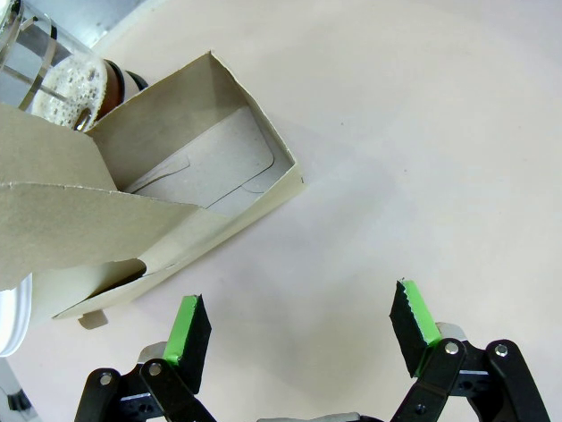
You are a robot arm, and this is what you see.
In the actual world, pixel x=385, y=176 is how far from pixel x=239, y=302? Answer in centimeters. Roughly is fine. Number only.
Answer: 15
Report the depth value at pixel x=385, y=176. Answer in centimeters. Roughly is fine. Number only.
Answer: 23
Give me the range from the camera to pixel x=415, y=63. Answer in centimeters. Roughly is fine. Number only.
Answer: 24
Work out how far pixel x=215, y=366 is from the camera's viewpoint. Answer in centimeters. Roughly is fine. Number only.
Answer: 24
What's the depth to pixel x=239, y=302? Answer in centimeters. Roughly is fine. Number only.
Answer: 24
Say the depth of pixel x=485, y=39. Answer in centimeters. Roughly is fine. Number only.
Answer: 23
